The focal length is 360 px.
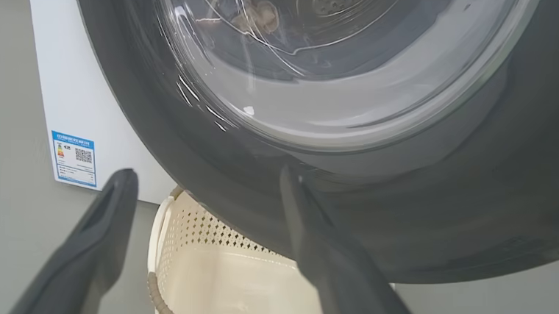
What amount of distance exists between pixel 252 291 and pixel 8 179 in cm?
42.7

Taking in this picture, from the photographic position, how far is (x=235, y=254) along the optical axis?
22.82 inches

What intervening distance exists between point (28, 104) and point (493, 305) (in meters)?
0.901

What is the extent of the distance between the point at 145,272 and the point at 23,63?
21.48 inches

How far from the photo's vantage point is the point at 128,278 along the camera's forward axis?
0.491 metres

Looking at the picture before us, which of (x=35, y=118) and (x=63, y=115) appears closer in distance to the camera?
(x=63, y=115)

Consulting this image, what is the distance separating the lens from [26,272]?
446mm

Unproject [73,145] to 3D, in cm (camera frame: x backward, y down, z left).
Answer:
(-48.2, -1.4, 29.6)

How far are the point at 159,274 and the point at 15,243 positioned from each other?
9.40 inches

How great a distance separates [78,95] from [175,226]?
0.721 feet

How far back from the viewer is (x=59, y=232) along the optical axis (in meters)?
0.500

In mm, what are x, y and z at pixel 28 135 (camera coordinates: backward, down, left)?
(-592, -34, 457)

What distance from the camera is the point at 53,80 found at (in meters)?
0.409

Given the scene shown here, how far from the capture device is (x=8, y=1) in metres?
0.784

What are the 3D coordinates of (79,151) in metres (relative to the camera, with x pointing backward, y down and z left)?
(-0.490, -0.005, 0.290)

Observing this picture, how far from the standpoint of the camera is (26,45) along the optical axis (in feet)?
2.338

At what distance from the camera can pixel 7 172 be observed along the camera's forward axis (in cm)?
53.4

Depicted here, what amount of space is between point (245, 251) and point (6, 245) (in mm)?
345

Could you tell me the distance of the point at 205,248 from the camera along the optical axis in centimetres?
56.1
